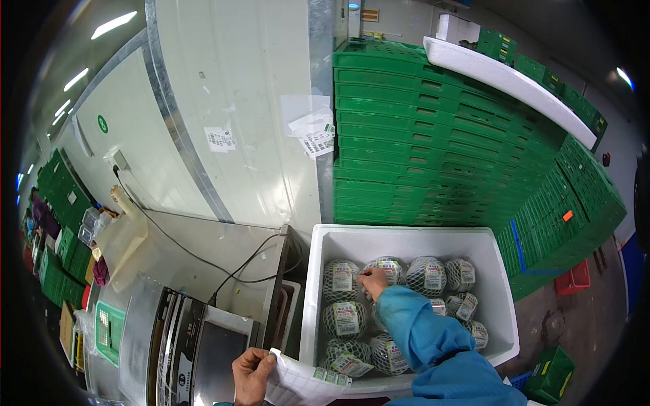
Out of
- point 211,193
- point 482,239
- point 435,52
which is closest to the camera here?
point 435,52

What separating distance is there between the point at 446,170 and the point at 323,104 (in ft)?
0.99

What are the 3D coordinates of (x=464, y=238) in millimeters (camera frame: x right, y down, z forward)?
(391, 112, 539)

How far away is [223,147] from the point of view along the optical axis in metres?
0.47

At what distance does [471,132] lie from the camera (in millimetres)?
341

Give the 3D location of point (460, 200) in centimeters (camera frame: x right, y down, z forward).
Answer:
(33.1, -0.3, 48.1)

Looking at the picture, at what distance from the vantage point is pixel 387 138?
1.273ft

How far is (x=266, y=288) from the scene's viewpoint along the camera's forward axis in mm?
559

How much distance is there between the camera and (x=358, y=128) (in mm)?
381

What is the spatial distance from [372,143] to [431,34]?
5.47 meters

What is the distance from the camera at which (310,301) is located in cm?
39.6

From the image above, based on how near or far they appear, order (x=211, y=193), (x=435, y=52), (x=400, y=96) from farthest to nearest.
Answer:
1. (x=211, y=193)
2. (x=400, y=96)
3. (x=435, y=52)

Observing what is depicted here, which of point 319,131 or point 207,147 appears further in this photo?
point 207,147

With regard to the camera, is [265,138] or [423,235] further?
[423,235]

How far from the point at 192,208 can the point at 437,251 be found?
3.090 ft

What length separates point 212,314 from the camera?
17.01 inches

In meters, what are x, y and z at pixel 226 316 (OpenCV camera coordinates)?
(-0.294, 0.308, 0.439)

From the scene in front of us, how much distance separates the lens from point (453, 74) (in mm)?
266

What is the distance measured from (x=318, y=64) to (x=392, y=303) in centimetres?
48.9

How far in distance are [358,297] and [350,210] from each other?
0.24 meters

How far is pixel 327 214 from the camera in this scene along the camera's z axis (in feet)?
2.15

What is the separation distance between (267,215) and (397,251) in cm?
44.8
